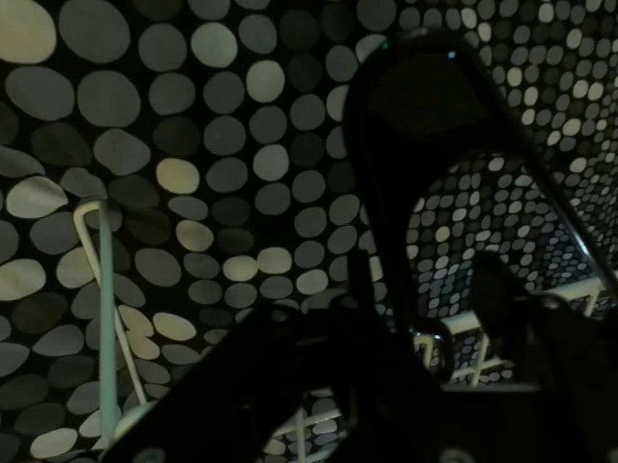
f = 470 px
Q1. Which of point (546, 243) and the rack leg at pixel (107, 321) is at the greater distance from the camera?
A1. Point (546, 243) is farther.

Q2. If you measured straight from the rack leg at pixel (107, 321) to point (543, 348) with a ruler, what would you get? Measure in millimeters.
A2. Roughly 180 millimetres.

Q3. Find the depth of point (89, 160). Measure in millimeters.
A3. Its depth is about 260 millimetres.

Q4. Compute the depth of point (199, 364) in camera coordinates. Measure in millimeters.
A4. Close to 101 millimetres.

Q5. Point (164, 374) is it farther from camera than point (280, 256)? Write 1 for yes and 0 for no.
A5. 1

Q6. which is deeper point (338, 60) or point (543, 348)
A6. Point (338, 60) is more distant.

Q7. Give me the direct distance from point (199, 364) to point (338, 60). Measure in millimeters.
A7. They're about 213 millimetres apart.

